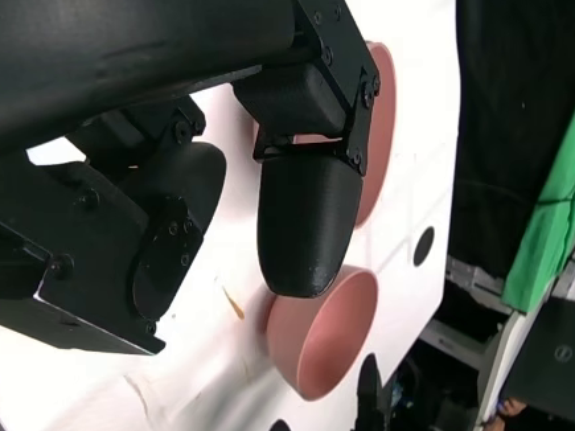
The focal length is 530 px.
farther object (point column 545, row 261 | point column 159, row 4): Point column 545, row 261
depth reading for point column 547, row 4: 842mm
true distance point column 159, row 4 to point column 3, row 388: 267mm
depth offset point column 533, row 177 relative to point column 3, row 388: 741mm
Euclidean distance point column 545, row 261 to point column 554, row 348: 537mm
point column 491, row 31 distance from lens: 913mm
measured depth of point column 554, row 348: 1527mm
